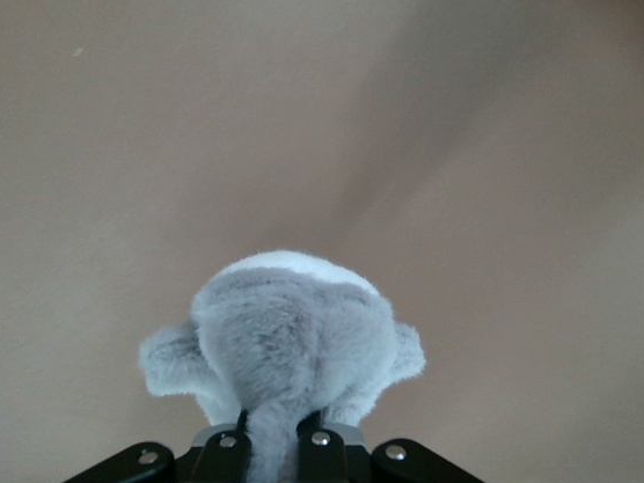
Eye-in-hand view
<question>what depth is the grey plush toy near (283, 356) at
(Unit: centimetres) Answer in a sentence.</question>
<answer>The distance between the lens and the grey plush toy near (283, 356) is 13.0 centimetres.</answer>
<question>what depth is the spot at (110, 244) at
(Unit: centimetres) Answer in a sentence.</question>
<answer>The distance between the lens and the spot at (110, 244) is 34.9 centimetres.</answer>
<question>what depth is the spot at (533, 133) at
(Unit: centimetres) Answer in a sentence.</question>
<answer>The distance between the lens and the spot at (533, 133) is 34.2 centimetres.</answer>
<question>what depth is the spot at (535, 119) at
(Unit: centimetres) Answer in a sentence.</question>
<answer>The distance between the lens and the spot at (535, 119) is 33.8 centimetres.</answer>
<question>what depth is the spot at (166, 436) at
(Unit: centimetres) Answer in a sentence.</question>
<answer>The distance between the lens and the spot at (166, 436) is 41.3 centimetres.</answer>
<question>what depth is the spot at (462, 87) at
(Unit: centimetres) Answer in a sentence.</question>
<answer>The distance between the lens and the spot at (462, 87) is 32.7 centimetres.</answer>
